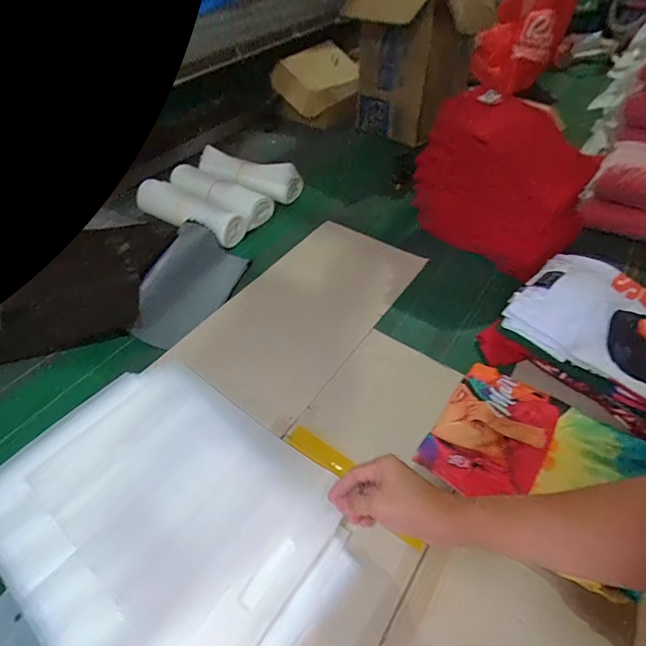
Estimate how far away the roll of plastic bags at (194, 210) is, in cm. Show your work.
Opposite edges: (137, 189), (244, 236)
Physical size ≈ 25.7 cm
Size in pixels = √((244 - 137)² + (236 - 189)²) = 117 px
Focal length ≈ 400 px
Depth = focal length × physical size / size in pixels = 400 × 25.7 / 117 = 87.9 cm
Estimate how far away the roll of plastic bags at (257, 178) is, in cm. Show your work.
Opposite edges: (203, 150), (302, 190)
Physical size ≈ 25.6 cm
Size in pixels = √((302 - 203)² + (190 - 150)²) = 107 px
Depth = focal length × physical size / size in pixels = 400 × 25.6 / 107 = 95.7 cm
